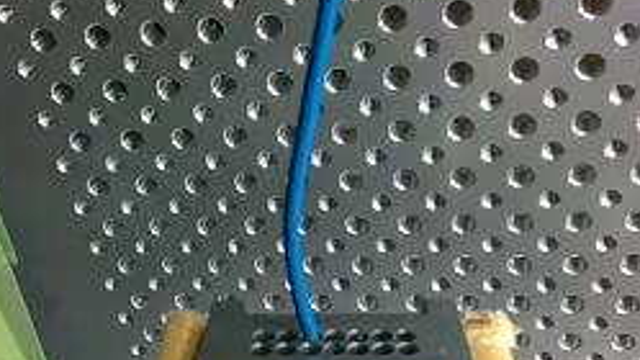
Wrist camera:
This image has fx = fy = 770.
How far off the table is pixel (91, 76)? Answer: 0 millimetres
